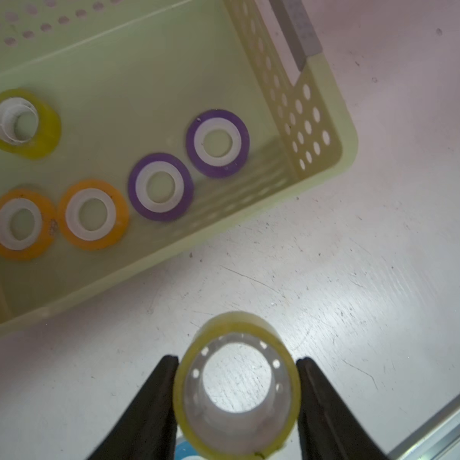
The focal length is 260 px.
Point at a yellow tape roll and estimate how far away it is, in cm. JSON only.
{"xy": [224, 435], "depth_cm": 8.8}
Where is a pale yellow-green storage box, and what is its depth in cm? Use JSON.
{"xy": [129, 66], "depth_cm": 22.9}
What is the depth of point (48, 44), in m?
0.219
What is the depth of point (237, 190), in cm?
22.2
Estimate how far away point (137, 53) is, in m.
0.229
